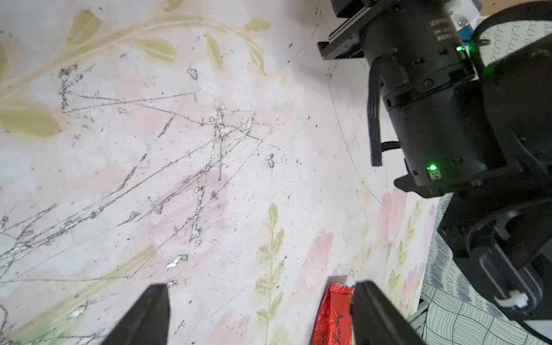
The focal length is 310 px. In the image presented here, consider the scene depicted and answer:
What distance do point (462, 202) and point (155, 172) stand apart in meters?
0.196

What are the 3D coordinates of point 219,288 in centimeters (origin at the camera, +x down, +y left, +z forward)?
(8.8, 4.9, 27.7)

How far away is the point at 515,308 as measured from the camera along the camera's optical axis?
20.0 centimetres

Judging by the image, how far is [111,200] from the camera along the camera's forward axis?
0.190 metres

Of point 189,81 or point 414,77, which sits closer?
point 414,77

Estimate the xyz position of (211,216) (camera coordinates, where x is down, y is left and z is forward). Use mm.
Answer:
(30, 52, 251)

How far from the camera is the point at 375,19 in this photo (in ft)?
0.639

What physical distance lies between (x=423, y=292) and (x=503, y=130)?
761 mm

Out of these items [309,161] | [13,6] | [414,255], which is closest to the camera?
[13,6]

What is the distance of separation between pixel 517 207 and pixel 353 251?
0.951 ft

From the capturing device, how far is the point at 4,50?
0.134m

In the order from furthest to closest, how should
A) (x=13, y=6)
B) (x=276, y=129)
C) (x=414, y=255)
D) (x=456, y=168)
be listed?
(x=414, y=255) > (x=276, y=129) > (x=456, y=168) > (x=13, y=6)

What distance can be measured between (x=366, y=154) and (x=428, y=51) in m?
0.244

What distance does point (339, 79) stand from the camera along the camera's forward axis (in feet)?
1.107

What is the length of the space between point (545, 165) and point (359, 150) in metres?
0.244

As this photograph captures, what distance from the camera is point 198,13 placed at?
199 millimetres

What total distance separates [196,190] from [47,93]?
0.113m

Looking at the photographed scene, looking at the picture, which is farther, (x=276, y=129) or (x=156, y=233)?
(x=276, y=129)

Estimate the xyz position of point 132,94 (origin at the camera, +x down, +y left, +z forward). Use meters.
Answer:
(-0.045, 0.088, 0.182)

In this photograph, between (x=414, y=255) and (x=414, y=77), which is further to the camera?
(x=414, y=255)

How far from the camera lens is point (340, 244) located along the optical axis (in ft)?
1.379

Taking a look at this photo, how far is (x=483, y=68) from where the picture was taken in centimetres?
18.0

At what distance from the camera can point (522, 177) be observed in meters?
0.177
